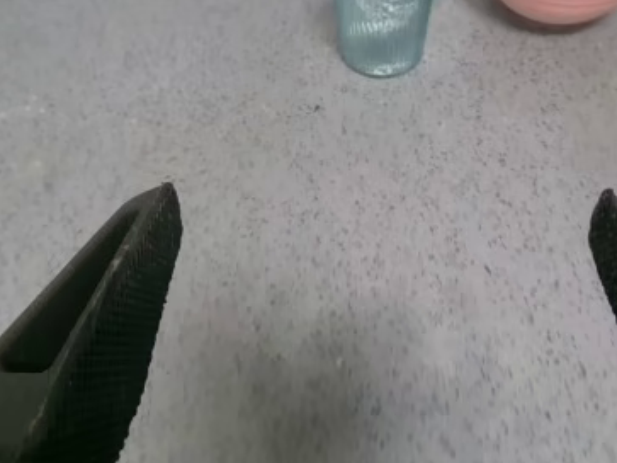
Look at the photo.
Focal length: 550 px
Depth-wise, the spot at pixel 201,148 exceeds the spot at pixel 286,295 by 7.3 cm.
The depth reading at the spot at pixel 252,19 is 51.4 cm.
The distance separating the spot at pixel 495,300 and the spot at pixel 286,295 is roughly 13.6 cm.
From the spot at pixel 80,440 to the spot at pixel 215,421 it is 26.5 cm.
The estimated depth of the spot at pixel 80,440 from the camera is 8.0 cm.
